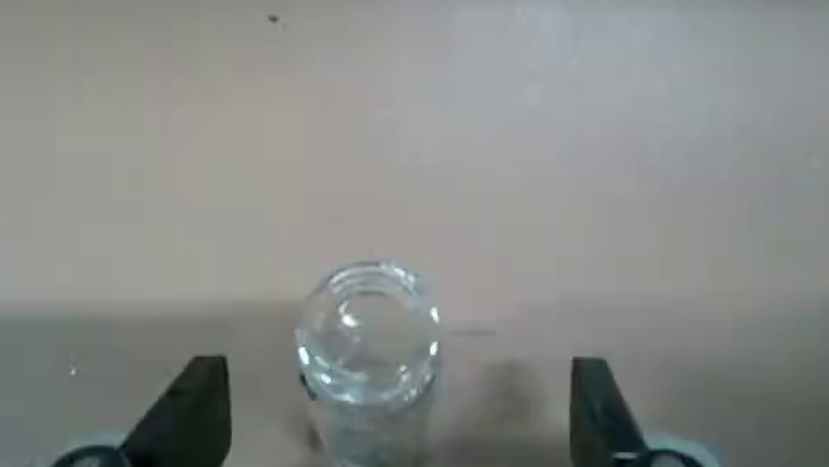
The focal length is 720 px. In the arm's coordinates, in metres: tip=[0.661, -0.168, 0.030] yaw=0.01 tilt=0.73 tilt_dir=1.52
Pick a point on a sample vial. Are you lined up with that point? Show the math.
Sample vial: pixel (374, 385)
Going straight down, the gripper lands at: (402, 377)
Error right in the image ≈ -0.005 m
Error up in the image ≈ -0.008 m
Image right, in the arm's axes = (cos(yaw), sin(yaw)) = (cos(0.01), sin(0.01)) = (1.000, 0.010)
Image up, in the arm's axes = (-sin(yaw), cos(yaw)) = (-0.010, 1.000)
Move = error right * image right + error up * image up = -0.005 * (1.000, 0.010) + (-0.008) * (-0.010, 1.000) = (-0.005, -0.008) m
Target = tip + move = (0.661, -0.168) + (-0.005, -0.008) = (0.656, -0.176) m
Distance to move = sqrt((-0.005)^2 + (-0.008)^2) = 0.009 m
Lined up (within 0.02 m)? 0.009 < 0.02, so yes
